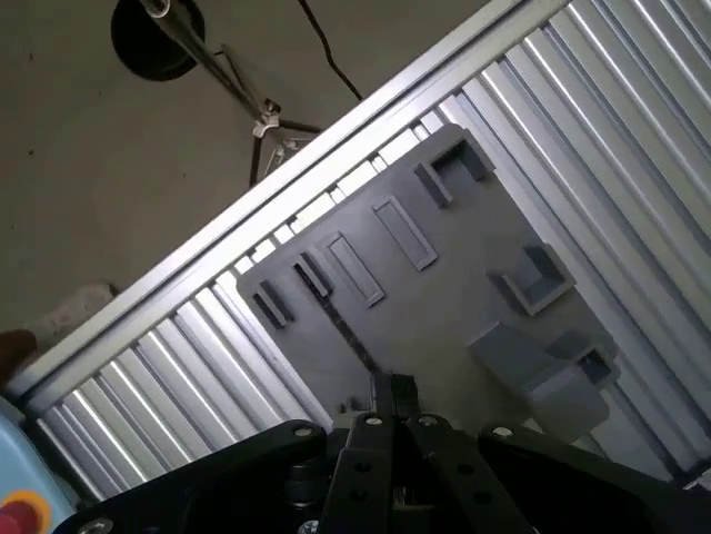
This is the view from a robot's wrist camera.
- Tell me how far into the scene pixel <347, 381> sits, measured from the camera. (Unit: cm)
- 33.3 centimeters
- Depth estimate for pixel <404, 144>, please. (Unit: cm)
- 33.0 centimeters
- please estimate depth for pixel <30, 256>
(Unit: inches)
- 45.0 inches
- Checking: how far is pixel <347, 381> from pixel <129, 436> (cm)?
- 18.3 centimeters
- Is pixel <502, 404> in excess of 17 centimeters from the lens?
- yes
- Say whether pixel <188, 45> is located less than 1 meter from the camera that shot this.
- yes
